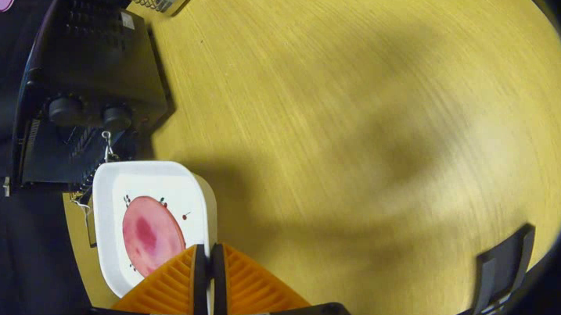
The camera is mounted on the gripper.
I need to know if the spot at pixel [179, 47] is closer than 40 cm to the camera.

Yes

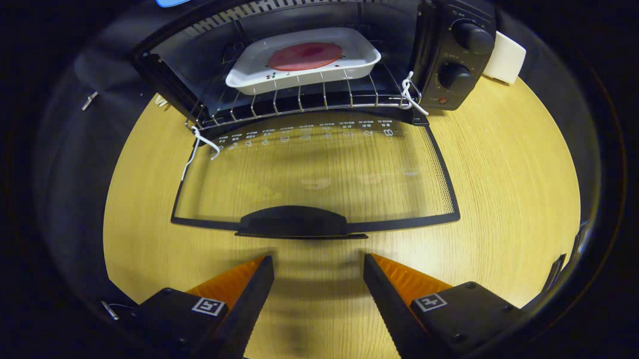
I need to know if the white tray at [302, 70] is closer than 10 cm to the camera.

No

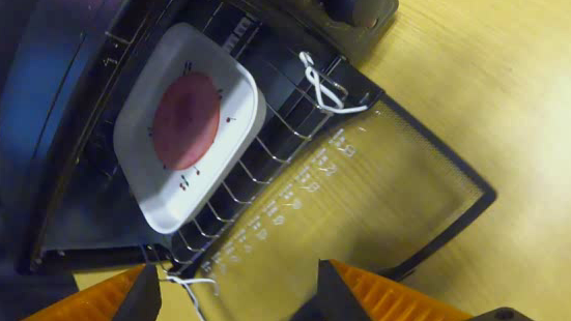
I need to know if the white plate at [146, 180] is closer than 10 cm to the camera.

No

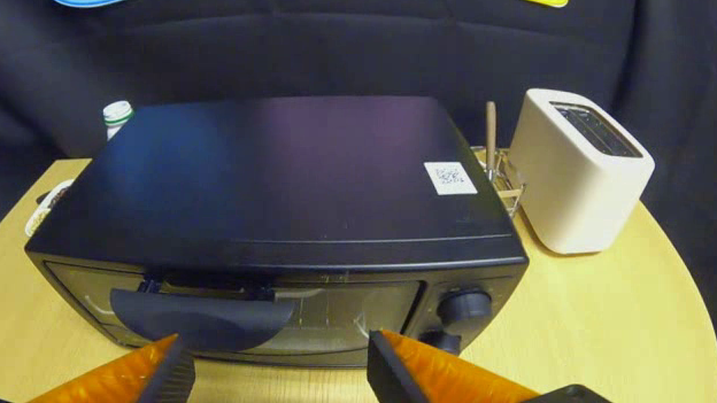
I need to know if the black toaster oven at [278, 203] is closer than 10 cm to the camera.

No

